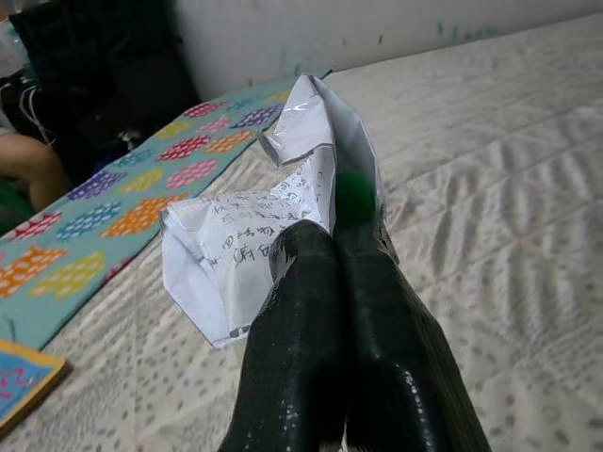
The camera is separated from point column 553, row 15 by 1024 millimeters.
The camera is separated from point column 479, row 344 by 287 millimeters.
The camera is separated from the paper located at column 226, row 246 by 124 millimeters.
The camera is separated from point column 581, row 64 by 713 millimeters.
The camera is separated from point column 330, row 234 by 100 millimeters.
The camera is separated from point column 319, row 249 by 84 millimeters.
